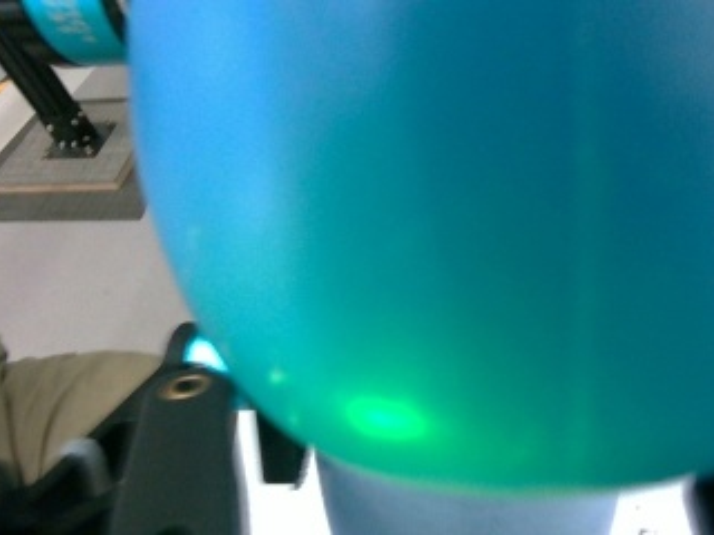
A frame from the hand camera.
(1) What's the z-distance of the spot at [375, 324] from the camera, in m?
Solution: 0.057 m
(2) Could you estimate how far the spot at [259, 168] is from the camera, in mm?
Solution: 55 mm
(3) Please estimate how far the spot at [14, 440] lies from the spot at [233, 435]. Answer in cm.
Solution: 39.1 cm
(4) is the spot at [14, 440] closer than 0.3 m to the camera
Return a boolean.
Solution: False
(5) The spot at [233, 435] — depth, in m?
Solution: 0.069 m
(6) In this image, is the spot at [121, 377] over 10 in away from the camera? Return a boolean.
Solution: True
